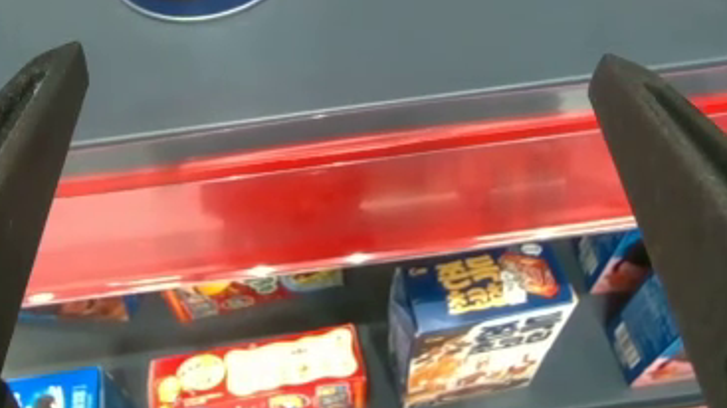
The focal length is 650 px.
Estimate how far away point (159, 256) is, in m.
0.193
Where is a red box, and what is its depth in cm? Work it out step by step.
Position in the image: (268, 387)
Opposite edges: (149, 406), (364, 370)
Size in pixels = √((364 − 149)² + (406 − 370)²) = 218 px
Physical size ≈ 15.1 cm
Depth = focal length × physical size / size in pixels = 650 × 15.1 / 218 = 45.0 cm
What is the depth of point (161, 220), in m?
0.188
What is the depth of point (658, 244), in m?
0.102
